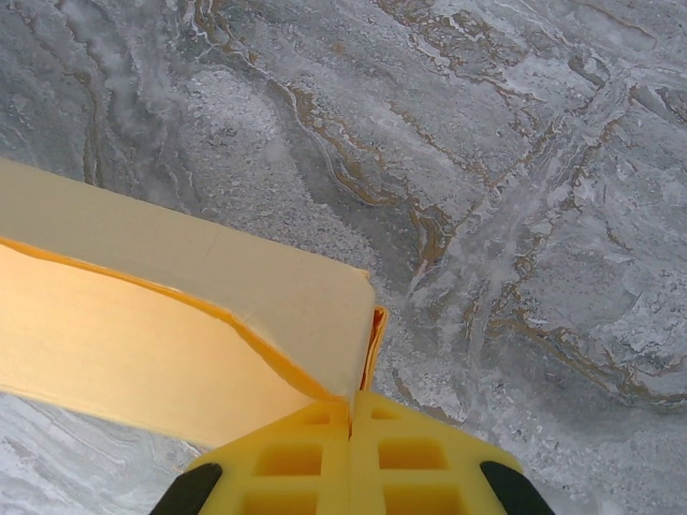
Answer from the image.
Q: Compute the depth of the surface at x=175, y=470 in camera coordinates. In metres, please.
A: Somewhere near 0.182 metres.
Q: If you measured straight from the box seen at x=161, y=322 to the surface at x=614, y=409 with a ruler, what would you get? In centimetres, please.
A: Around 21.3 centimetres, point to point.
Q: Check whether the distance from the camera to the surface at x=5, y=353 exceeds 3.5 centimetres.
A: Yes.
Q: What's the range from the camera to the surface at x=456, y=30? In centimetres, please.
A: It's about 25.0 centimetres away.
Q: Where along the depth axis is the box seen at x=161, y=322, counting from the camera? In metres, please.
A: Looks like 0.086 metres.
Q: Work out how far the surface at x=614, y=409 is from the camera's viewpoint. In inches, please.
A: About 7.9 inches from the camera.
